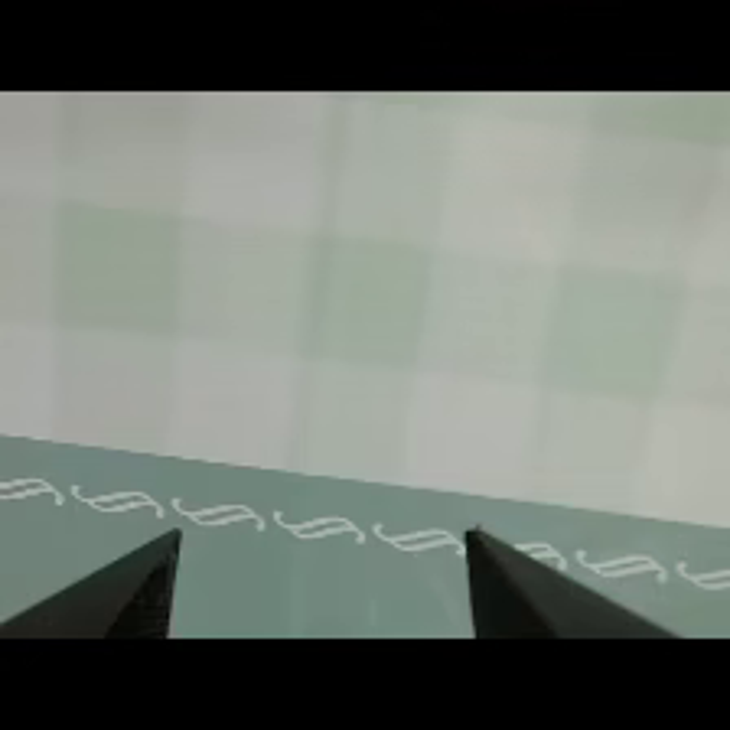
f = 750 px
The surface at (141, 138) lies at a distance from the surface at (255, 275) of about 2.2 inches.
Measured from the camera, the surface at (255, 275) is 9.7 inches away.
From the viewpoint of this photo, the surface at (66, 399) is 10.3 inches away.
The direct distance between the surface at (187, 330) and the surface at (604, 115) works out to 5.8 inches.
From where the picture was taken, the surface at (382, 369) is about 10.0 inches away.
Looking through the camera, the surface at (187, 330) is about 10.0 inches away.
